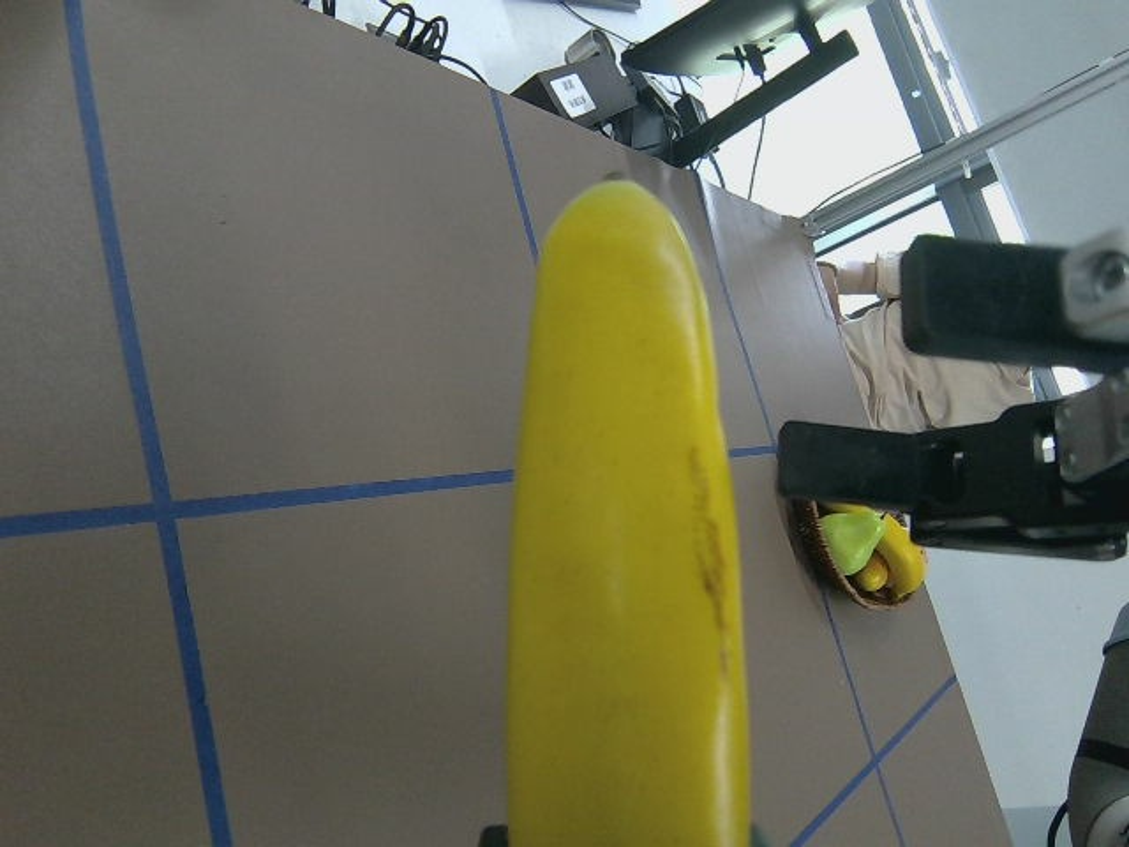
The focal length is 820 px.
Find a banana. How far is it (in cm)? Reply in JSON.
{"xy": [628, 713], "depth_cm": 12.3}
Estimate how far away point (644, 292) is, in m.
0.147
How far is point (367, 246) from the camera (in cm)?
62.4
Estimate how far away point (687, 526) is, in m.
0.131
